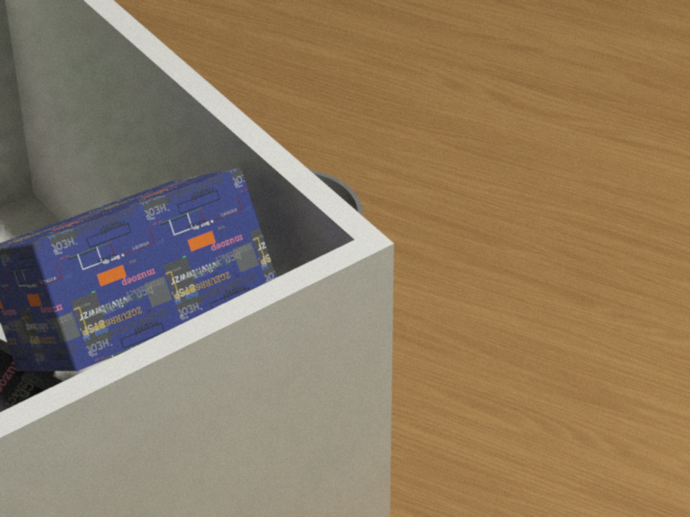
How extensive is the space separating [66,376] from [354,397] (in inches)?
10.13

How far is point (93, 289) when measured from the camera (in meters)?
0.930

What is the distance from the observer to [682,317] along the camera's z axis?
1.234 metres

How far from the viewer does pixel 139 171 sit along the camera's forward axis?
3.779ft

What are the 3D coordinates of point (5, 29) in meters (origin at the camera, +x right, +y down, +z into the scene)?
(-0.217, -0.147, 1.233)

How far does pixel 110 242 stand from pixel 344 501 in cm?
21.5

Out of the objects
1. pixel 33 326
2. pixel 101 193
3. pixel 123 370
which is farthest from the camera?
pixel 101 193

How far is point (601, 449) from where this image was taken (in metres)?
1.149

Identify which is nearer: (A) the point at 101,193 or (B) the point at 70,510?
(B) the point at 70,510

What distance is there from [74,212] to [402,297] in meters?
0.225

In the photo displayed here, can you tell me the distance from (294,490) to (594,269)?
0.336 metres

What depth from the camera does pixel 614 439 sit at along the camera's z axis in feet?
3.788

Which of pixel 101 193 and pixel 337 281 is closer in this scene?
pixel 337 281

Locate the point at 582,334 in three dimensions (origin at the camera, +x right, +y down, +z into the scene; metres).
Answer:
(0.151, 0.049, 1.222)

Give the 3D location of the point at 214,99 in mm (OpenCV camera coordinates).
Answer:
(-71, -86, 1043)

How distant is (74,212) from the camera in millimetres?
1273

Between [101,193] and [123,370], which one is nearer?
[123,370]

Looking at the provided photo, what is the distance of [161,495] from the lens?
0.951 m

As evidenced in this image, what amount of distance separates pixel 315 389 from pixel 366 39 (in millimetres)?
541

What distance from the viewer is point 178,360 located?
0.902 m

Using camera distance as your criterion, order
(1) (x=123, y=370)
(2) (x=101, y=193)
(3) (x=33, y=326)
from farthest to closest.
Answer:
1. (2) (x=101, y=193)
2. (3) (x=33, y=326)
3. (1) (x=123, y=370)

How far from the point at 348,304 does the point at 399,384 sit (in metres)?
0.241

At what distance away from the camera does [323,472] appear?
1.025 meters
